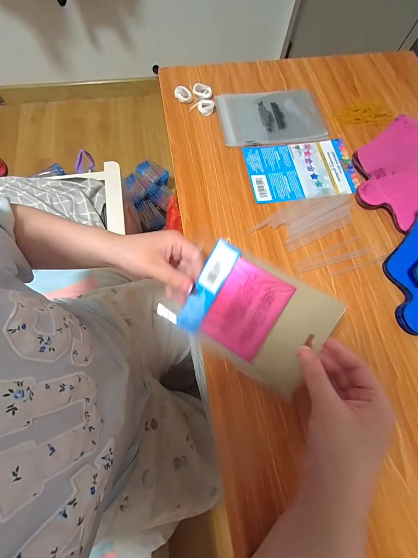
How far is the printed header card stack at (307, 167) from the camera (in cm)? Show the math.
Edge pixels: (248, 176), (353, 166)
Physical span ≈ 17.8 cm
Span in the image = √((353 − 248)² + (176 − 166)²) = 105 px
Focal length ≈ 240 px
Depth = focal length × physical span ÷ span in the image = 240 × 17.8 ÷ 105 = 40.7 cm
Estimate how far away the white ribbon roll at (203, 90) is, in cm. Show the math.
Edge pixels: (192, 91), (212, 91)
Physical span ≈ 3.6 cm
Span in the image = 212 − 192 = 20 px
Depth = focal length × physical span ÷ span in the image = 240 × 3.6 ÷ 20 = 43.2 cm
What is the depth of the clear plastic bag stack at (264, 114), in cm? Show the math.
Edge pixels: (219, 122), (320, 116)
Physical span ≈ 18.6 cm
Span in the image = √((320 − 219)² + (122 − 116)²) = 101 px
Depth = focal length × physical span ÷ span in the image = 240 × 18.6 ÷ 101 = 44.2 cm
